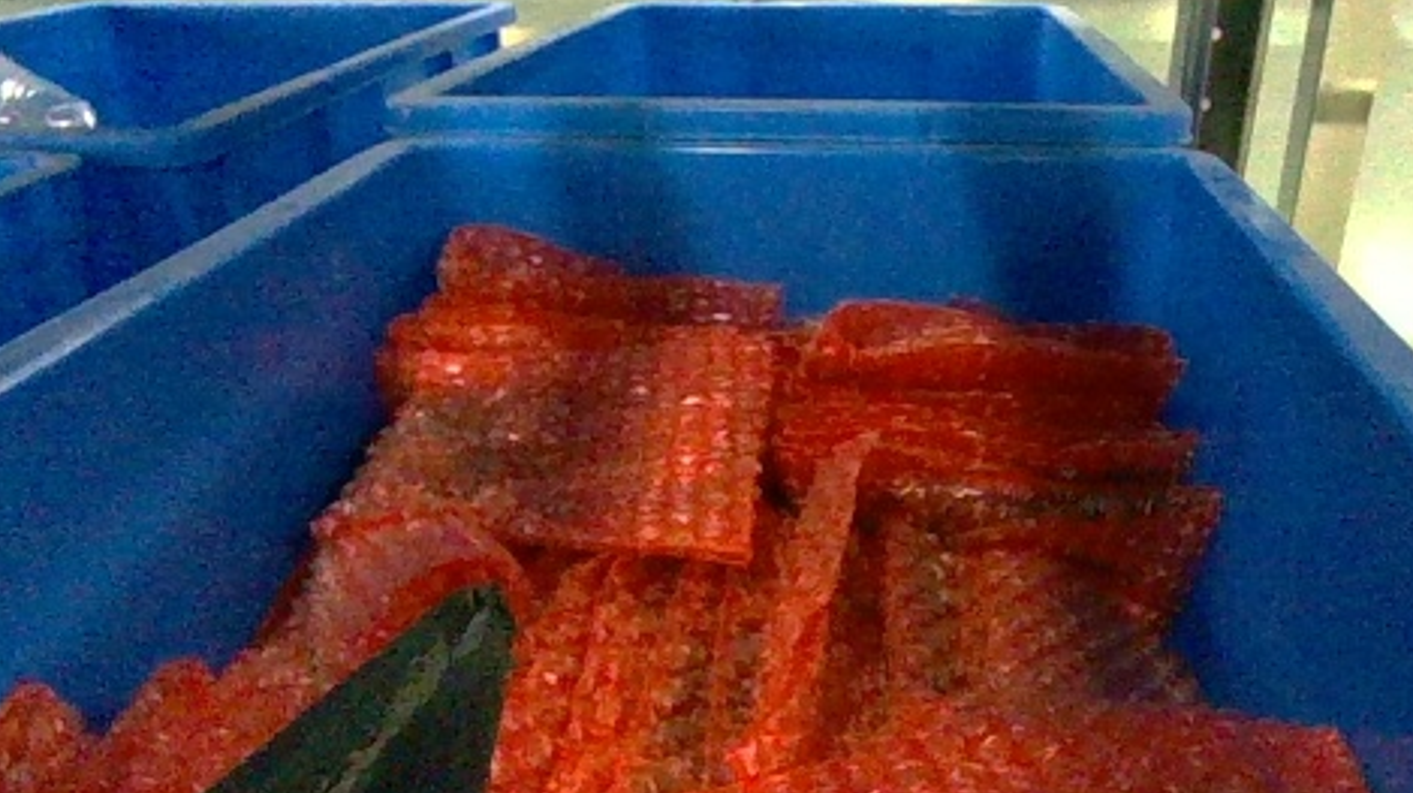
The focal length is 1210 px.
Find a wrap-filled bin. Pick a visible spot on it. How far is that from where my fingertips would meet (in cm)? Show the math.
Where the fingertips would meet: pixel (982, 624), depth ≈ 10.1 cm
Wrap-filled bin: pixel (664, 67), depth ≈ 93.1 cm
Forward = object depth - fingertip depth = 93.1 - 10.1 = 83.0 cm
Right of the fingertips ≈ -17.1 cm
Down from the fingertips ≈ -24.1 cm
Total distance = √(forward² + right² + down²) = √(83.0² + (-17.1)² + (-24.1)²) = 88.1 cm
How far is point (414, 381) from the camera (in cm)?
44.1
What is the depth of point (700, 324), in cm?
47.3
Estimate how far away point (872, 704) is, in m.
0.325
